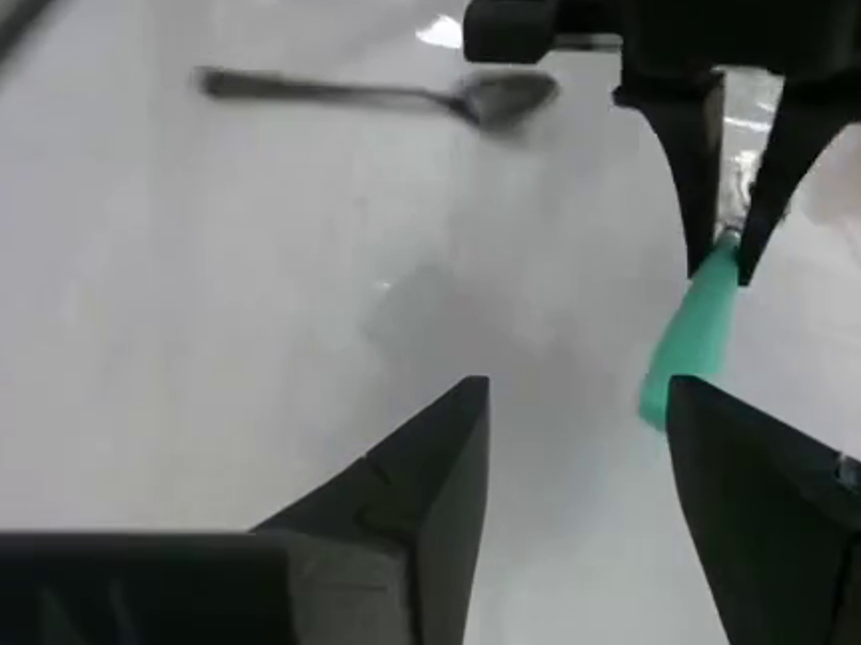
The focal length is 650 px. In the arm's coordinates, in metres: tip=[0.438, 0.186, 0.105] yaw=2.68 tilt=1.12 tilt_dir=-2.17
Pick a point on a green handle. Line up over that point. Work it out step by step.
Green handle: pixel (692, 334)
Where the gripper would land: (451, 593)
Gap right in the picture ≈ 0.053 m
Gap up in the picture ≈ 0.057 m
Picture right, in the arm's axes = (cos(yaw), sin(yaw)) = (cos(2.68), sin(2.68)) = (-0.895, 0.445)
Picture up, in the arm's axes = (-sin(yaw), cos(yaw)) = (-0.445, -0.895)
Move = gap right × picture right + gap up × picture up = 0.053 × (-0.895, 0.445) + 0.057 × (-0.445, -0.895) = (-0.073, -0.027) m
New position = tip + move = (0.438, 0.186) + (-0.073, -0.027) = (0.365, 0.159) m
Distance to move = √((-0.073)² + (-0.027)²) = 0.078 m
Lined up already (within 0.02 m)? 0.078 ≥ 0.02, so no
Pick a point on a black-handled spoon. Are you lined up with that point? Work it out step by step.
Black-handled spoon: pixel (372, 90)
Where the gripper would land: (451, 593)
Gap right in the picture ≈ -0.058 m
Gap up in the picture ≈ 0.230 m
Picture right, in the arm's axes = (cos(yaw), sin(yaw)) = (cos(2.68), sin(2.68)) = (-0.895, 0.445)
Picture up, in the arm's axes = (-sin(yaw), cos(yaw)) = (-0.445, -0.895)
Move = gap right × picture right + gap up × picture up = -0.058 × (-0.895, 0.445) + 0.230 × (-0.445, -0.895) = (-0.050, -0.232) m
New position = tip + move = (0.438, 0.186) + (-0.050, -0.232) = (0.388, -0.046) m
Distance to move = √((-0.050)² + (-0.232)²) = 0.237 m
Lined up (within 0.02 m)? 0.237 ≥ 0.02, so no
